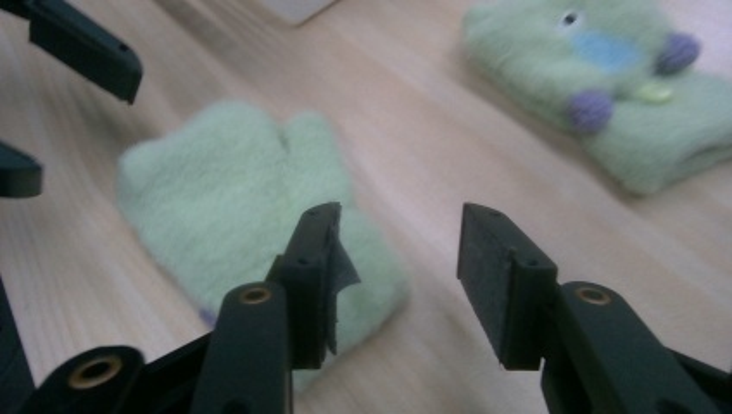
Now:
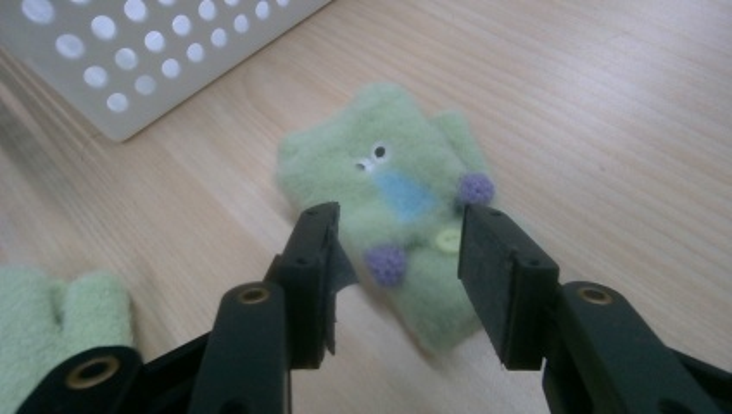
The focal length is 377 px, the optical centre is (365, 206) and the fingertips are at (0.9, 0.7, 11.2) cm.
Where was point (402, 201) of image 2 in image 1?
[604, 57]
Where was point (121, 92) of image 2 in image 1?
out of view
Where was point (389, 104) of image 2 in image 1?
out of view
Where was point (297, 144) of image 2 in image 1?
[488, 9]
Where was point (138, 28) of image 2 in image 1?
out of view
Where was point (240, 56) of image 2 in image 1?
out of view
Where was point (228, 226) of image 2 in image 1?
[410, 93]
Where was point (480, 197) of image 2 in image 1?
[688, 53]
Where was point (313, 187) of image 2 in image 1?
[512, 42]
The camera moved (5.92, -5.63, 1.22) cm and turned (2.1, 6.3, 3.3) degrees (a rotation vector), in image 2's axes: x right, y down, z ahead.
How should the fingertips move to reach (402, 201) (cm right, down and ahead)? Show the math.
In image 1: (604, 57)
Lens distortion: small
Corrected for the turn = (604, 57) rotated by (-2.1, -6.3, -3.3) degrees = (539, 70)
Shift in x = 539 - 402 = 137 px
Pixels from centre = 539 - 365 = 174 px
Depth = (focal length * move right - pixels from centre * move ahead) / shift = (377 * 5.92 - 174 * 1.22) / 137 = (2231.84 - 212.28) / 137 = 2019.56 / 137 = 14.7 cm
Right of the camera = (x - centre x) * depth / focal length = (402 - 365) * 14.7 / 377 = 1.4 cm
Down from the camera = (y - centre y) * depth / focal length = (201 - 206) * 14.7 / 377 = -0.2 cm
Offset = (right, down, depth) - fingertips = (1.4, -0.2, 14.7) - (0.9, 0.7, 11.2) = (0.5, -0.9, 3.5) cm
Between the fingers? no
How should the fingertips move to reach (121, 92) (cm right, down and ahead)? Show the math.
In image 1: out of view, so can't triangulate
Depth by eye: about 17.5 cm
Right of the camera = (x - centre x) * depth / focal length = (121 - 365) * 17.5 / 377 = -11.3 cm
Down from the camera = (y - centre y) * depth / focal length = (92 - 206) * 17.5 / 377 = -5.3 cm
Offset = (right, down, depth) - fingertips = (-11.3, -5.3, 17.5) - (0.9, 0.7, 11.2) = (-12.2, -6.0, 6.3) cm
Between the fingers? no
